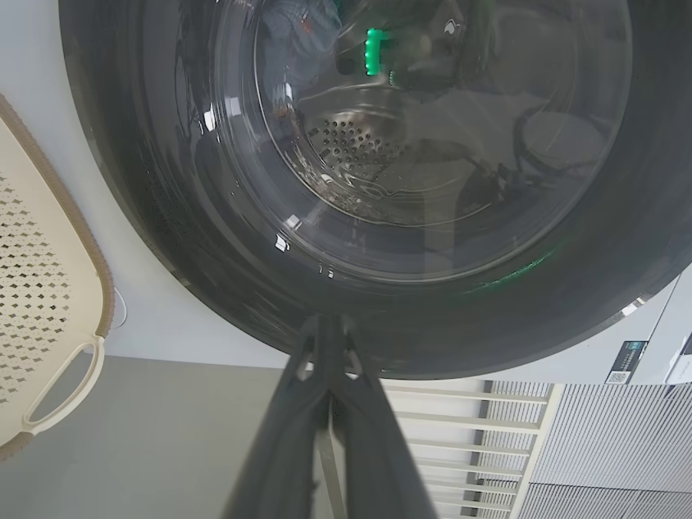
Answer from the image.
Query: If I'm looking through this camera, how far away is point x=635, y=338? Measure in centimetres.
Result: roughly 35.4 centimetres
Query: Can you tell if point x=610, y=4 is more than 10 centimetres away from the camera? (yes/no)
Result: yes
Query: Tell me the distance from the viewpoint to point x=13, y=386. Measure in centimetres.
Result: roughly 35.6 centimetres
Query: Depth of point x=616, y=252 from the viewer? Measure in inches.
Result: roughly 11.2 inches
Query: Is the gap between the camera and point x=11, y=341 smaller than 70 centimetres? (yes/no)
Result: yes
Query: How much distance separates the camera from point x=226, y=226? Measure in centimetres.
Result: roughly 32.9 centimetres
